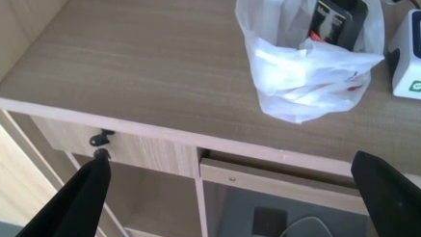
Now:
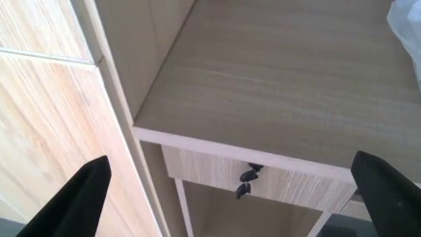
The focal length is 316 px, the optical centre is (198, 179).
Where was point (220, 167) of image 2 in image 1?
[83, 135]
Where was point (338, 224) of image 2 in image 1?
[269, 206]
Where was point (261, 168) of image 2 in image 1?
[113, 133]
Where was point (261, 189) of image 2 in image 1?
[127, 156]
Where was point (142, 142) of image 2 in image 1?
[10, 112]
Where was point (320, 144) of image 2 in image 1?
[150, 108]
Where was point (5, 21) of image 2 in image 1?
out of view
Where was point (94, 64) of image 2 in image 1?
out of view
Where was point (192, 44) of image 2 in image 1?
[66, 25]
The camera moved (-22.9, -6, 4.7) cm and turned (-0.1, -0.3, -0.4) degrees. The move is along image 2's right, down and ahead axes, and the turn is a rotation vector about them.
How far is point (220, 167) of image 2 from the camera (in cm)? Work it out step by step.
Match in image 1: (83, 135)
Lens distortion: small
Without the rotation = (83, 135) rotated by (0.1, 0.3, 0.4) degrees = (85, 134)
Shift in x = 85 − 220 = -135 px
Pixels from centre = 85 − 198 = -113 px
Depth = (focal length × move right − pixels from centre × move ahead) ÷ shift = (316 × (-22.9) − (-113) × 4.7) ÷ (-135) = (-7236.4 − (-531.1)) ÷ (-135) = -6705.3 ÷ (-135) = 49.7 cm
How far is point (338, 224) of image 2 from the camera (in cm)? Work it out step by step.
Match in image 1: (269, 206)
Lens distortion: small
Without the rotation = (269, 206) rotated by (0.1, 0.3, 0.4) degrees = (271, 206)
Shift in x = 271 − 338 = -67 px
Pixels from centre = 271 − 198 = 73 px
Depth = (focal length × move right − pixels from centre × move ahead) ÷ shift = (316 × (-22.9) − 73 × 4.7) ÷ (-67) = (-7236.4 − 343.1) ÷ (-67) = -7579.5 ÷ (-67) = 113.1 cm
